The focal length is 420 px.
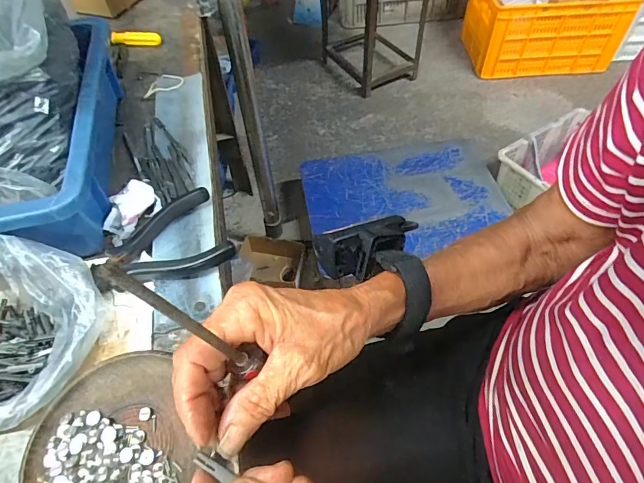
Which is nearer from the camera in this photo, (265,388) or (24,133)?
(265,388)

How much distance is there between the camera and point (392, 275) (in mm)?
271

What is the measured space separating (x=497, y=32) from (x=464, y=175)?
65.0cm

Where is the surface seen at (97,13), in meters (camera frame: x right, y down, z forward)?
(-0.318, -0.322, 0.598)

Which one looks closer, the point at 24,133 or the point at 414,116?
the point at 24,133

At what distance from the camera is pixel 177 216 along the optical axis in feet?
1.183

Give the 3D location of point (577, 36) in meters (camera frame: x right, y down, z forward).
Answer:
(0.873, -0.700, 1.446)

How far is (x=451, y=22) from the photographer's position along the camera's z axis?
185.8cm

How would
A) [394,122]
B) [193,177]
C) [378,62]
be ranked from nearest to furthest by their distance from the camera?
[193,177], [394,122], [378,62]

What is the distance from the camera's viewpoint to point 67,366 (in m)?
0.280

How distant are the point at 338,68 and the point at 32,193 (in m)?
1.572

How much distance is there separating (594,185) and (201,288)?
0.278 metres

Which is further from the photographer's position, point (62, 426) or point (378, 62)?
point (378, 62)

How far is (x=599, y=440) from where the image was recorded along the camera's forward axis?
0.234 meters

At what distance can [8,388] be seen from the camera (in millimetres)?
273

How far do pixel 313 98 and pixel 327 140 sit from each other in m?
0.245

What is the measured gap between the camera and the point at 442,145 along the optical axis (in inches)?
48.37

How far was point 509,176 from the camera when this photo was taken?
1111 millimetres

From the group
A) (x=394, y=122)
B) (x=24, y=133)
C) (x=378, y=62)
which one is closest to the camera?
(x=24, y=133)

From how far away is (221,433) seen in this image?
0.675ft

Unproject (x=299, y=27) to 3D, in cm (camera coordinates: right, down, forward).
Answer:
(-11.1, -103.7, 204.9)

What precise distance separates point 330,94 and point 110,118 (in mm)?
1260

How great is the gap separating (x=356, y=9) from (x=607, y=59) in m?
0.982
